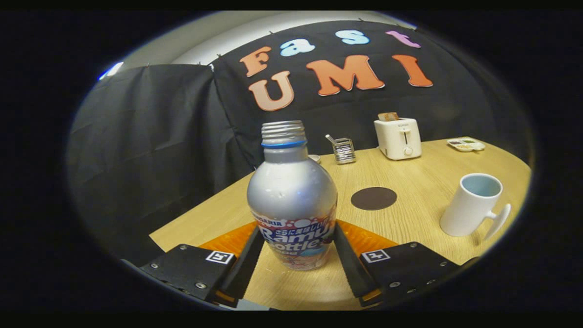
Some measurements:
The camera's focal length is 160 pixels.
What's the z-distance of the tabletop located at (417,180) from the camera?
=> About 0.302 metres
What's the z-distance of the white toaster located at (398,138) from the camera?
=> About 0.442 metres
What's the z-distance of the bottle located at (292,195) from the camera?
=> About 0.094 metres
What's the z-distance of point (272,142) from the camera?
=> About 0.098 metres
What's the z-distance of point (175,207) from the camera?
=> About 0.815 metres
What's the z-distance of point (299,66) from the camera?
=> About 0.800 metres
